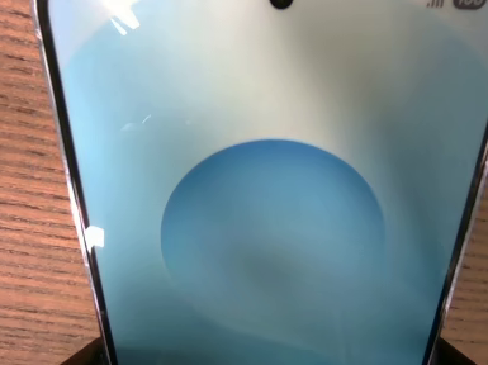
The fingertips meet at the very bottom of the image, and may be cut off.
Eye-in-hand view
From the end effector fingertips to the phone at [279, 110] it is 59 mm.
